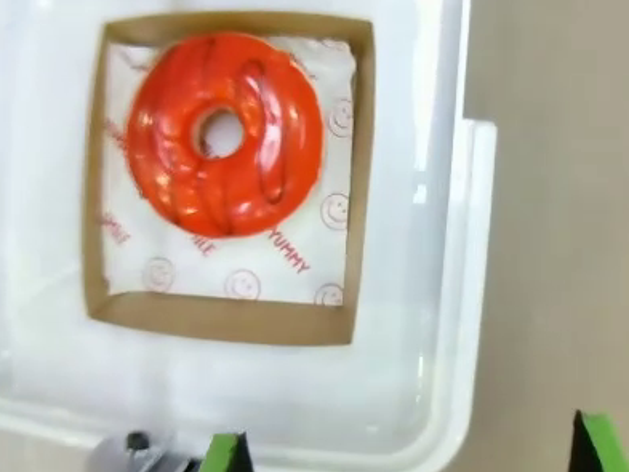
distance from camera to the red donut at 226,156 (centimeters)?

24.8 cm

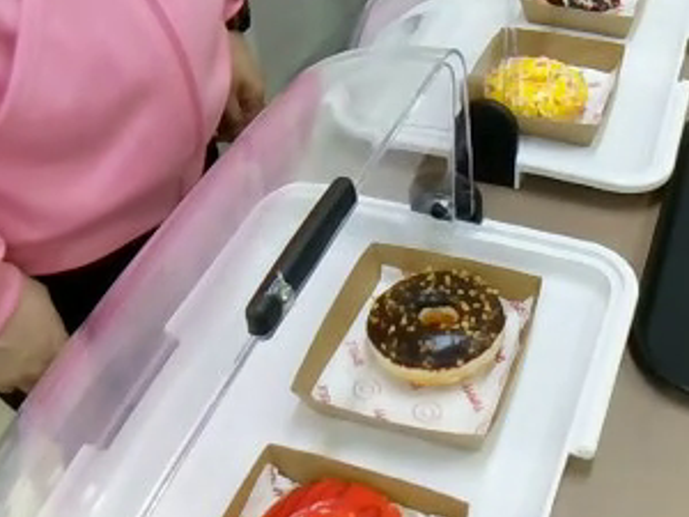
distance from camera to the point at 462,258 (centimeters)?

59.3 cm

